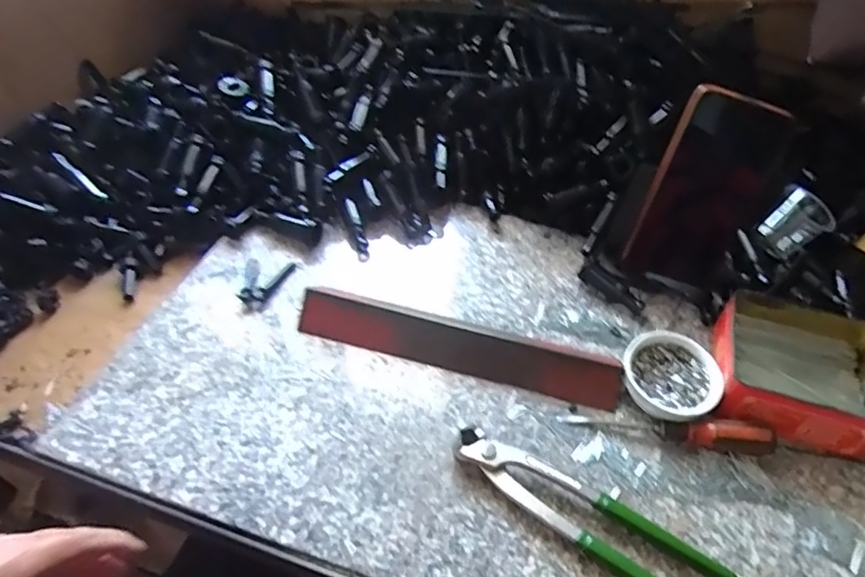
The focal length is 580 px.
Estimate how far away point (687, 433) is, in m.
0.418
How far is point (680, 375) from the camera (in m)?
0.444
